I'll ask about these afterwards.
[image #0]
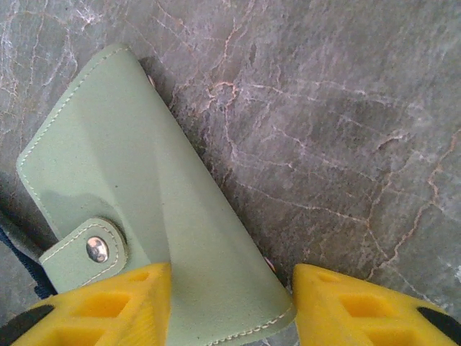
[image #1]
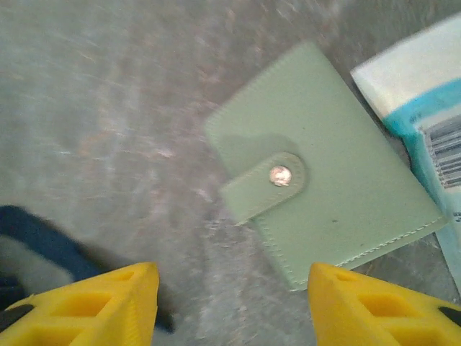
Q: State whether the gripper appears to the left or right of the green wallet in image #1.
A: Left
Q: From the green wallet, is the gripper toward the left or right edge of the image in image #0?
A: Right
